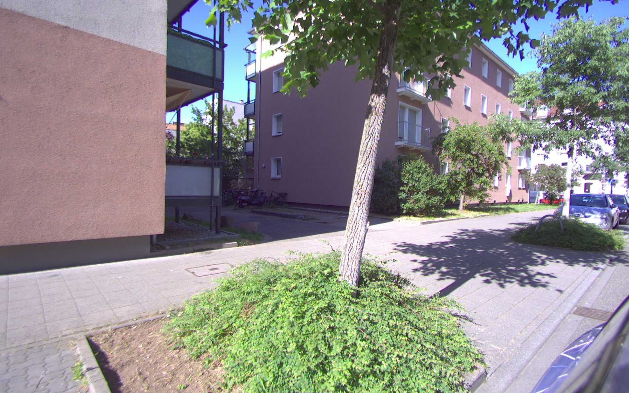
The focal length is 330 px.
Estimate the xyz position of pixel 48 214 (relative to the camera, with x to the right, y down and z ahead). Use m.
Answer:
(-4.04, 0.32, 5.03)

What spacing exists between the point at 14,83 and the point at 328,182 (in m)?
14.3

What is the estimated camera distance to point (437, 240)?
9.28 meters

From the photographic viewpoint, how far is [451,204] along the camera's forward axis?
22717 millimetres

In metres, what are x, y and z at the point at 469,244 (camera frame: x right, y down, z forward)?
(4.25, 1.34, 8.70)

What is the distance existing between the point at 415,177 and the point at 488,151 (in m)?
5.14

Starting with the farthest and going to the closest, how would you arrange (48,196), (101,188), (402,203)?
(402,203), (101,188), (48,196)

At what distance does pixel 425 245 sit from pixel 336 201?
30.2 feet

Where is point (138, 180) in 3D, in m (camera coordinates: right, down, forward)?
(-3.10, -0.21, 5.88)

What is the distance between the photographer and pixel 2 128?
4648 mm

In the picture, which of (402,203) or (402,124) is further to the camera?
(402,124)

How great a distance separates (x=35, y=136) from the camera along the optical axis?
4903mm

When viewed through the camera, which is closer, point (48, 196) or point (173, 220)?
point (48, 196)

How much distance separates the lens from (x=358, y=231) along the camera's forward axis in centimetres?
1068

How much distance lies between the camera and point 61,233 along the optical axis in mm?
5139

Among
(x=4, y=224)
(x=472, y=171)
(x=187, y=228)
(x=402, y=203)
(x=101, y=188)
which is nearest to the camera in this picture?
(x=4, y=224)

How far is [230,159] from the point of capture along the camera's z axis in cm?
3219

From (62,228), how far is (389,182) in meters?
12.1

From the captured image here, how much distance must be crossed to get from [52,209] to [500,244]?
10062mm

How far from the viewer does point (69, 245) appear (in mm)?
5346

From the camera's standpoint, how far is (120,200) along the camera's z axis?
18.6ft

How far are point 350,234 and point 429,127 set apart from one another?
12.6 meters

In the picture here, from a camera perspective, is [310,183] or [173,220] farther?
[310,183]
